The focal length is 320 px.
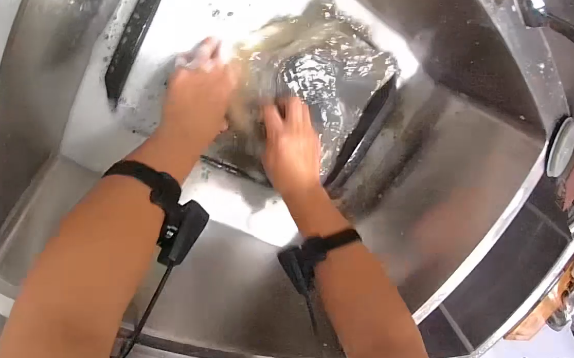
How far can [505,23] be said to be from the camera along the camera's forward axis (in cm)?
20.1

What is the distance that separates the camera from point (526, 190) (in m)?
0.325

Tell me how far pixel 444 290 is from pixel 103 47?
0.561m

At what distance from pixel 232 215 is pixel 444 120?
426 mm

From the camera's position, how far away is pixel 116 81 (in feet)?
1.203

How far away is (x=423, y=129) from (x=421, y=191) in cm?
13.5

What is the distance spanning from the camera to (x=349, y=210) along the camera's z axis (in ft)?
1.988

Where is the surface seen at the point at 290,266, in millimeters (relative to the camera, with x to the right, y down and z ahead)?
(7, 120, 423)

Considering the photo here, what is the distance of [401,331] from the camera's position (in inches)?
10.70

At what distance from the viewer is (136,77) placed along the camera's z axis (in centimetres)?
38.2

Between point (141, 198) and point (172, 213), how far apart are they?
0.041 metres

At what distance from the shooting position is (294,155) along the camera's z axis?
1.381 feet

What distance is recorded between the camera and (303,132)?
430 mm

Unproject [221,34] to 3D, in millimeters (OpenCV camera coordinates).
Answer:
(-83, -192, 383)

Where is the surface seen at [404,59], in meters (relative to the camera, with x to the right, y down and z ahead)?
(0.200, -0.196, 0.474)

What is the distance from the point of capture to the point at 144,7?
0.327 m

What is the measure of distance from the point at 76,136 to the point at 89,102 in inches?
2.10
